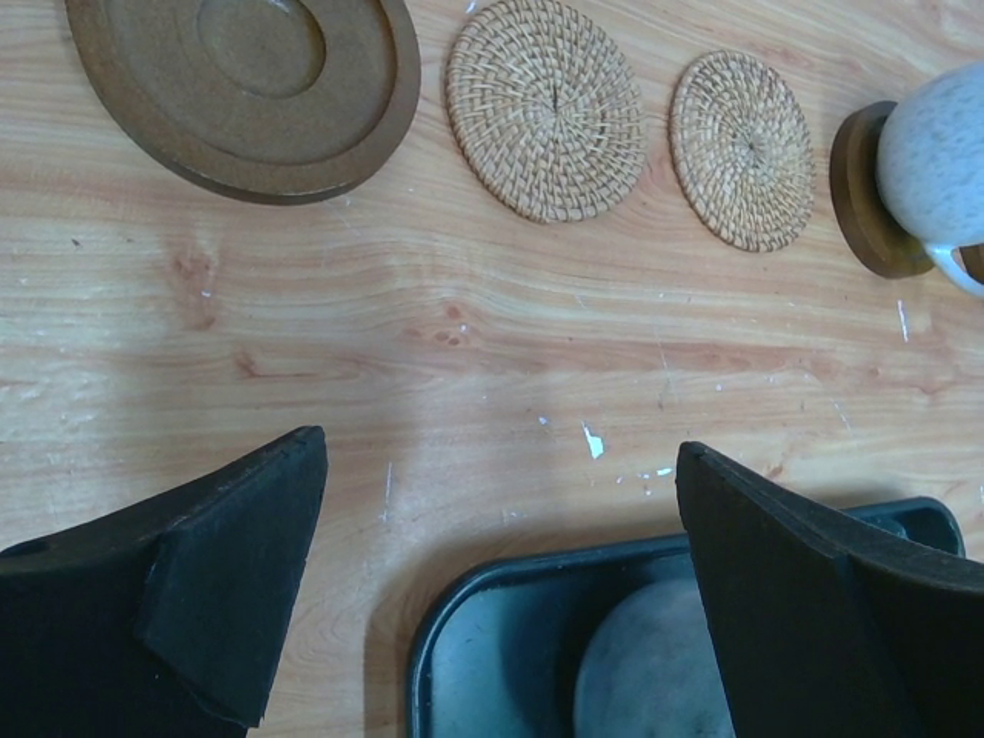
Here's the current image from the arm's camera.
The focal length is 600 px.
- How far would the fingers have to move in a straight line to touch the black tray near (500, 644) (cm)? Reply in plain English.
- From the fingertips, the distance to the black tray near (500, 644) comes to 12.0 centimeters.
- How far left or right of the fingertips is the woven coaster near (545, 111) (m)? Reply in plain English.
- Lining my fingers up with the woven coaster near (545, 111) takes a sideways move of 0.016 meters to the right.
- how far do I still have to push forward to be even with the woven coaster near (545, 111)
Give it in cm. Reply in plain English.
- The woven coaster near (545, 111) lies ahead of the gripper tips, along the gripper axis, by 16.8 centimeters.
